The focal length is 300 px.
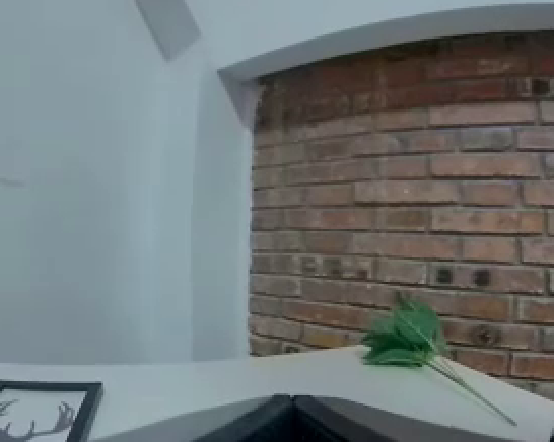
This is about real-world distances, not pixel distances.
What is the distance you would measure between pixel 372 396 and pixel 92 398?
366mm

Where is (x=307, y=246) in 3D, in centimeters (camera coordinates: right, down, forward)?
(7.6, 6.3, 75.9)

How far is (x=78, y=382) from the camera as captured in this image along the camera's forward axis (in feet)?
1.17

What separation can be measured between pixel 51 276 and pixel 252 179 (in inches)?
21.92

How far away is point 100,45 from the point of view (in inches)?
25.09

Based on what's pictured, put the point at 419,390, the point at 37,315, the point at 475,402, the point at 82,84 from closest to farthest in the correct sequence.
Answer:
1. the point at 475,402
2. the point at 419,390
3. the point at 37,315
4. the point at 82,84

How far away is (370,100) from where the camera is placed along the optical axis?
2.312 ft

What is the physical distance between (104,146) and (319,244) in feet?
1.84

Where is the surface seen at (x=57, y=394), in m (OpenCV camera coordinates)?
(-0.282, 0.215, 0.307)

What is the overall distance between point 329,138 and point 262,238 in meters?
0.32

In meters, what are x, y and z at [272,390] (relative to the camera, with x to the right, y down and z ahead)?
(-0.007, 0.234, 0.385)

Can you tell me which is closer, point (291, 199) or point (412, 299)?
point (412, 299)

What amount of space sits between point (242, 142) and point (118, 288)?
50.7cm

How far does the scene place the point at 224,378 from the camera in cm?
42.0

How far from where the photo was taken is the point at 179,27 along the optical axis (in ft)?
2.41

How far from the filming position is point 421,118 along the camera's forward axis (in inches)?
25.21

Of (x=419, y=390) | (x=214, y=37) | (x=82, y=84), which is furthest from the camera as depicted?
(x=214, y=37)

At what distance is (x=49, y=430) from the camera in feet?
0.77

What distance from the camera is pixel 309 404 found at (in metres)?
0.10

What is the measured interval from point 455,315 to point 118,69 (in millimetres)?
963

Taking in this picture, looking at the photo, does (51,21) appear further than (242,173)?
No

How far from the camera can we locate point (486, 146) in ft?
1.85

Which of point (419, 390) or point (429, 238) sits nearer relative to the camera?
point (419, 390)
